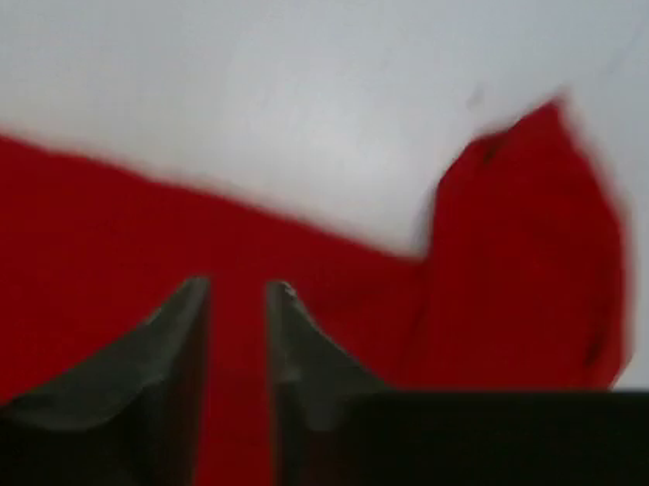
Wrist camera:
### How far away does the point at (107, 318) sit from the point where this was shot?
347 mm, roughly.

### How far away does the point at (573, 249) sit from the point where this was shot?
332 mm, roughly.

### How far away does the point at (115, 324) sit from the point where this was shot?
346 mm, roughly.

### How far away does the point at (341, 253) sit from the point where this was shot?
344 mm, roughly.

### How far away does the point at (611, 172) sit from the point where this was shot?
342 mm, roughly.

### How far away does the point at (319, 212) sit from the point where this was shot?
347 mm, roughly.

